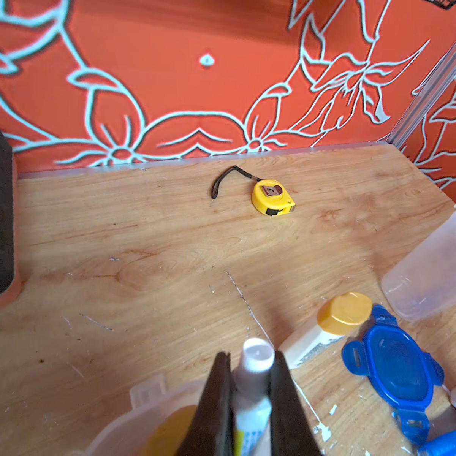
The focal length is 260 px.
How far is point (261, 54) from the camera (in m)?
0.373
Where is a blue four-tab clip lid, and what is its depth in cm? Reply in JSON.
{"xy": [387, 357], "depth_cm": 29.4}
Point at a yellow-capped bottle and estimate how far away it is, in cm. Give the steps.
Pixel: (341, 315)
Endpoints: (316, 312), (334, 341)
Size in pixels = √((334 − 316)² + (341 − 312)²) = 34 px
Actual size ≈ 2.5 cm
Depth = focal length × actual size / size in pixels = 260 × 2.5 / 34 = 19.1 cm
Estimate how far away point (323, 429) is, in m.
0.238
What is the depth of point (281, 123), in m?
0.487
